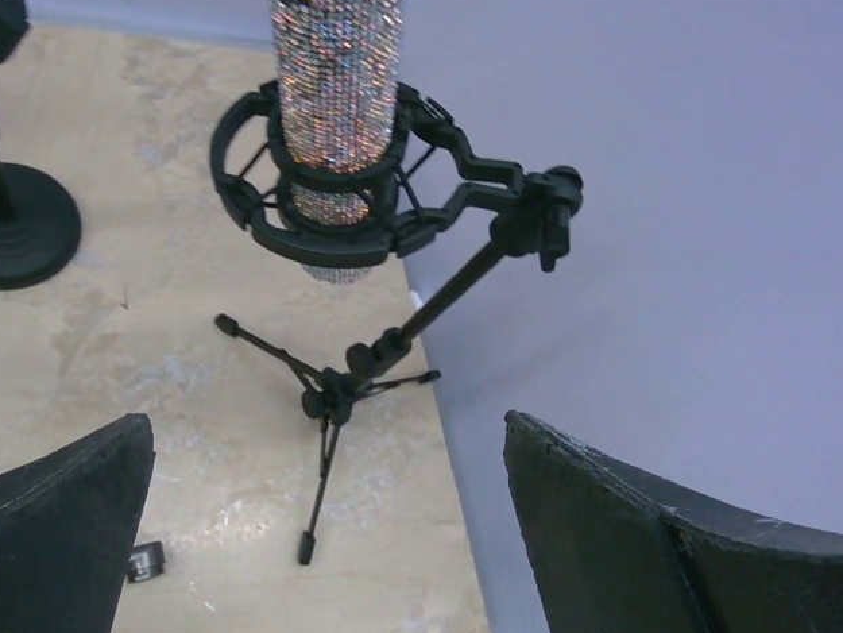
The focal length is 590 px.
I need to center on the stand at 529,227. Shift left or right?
right
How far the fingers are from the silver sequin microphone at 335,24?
109 mm
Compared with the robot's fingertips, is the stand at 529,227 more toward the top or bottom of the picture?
top
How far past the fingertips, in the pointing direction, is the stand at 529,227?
94 mm
